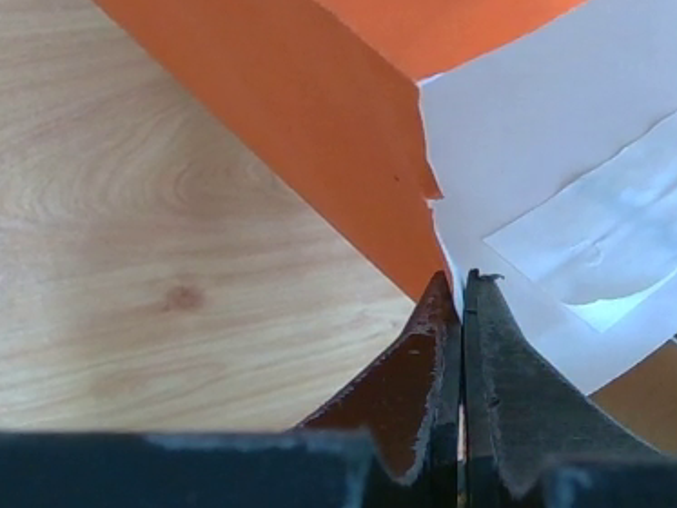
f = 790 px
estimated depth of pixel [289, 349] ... 0.381 m
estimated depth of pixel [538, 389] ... 0.089 m
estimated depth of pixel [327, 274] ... 0.380 m
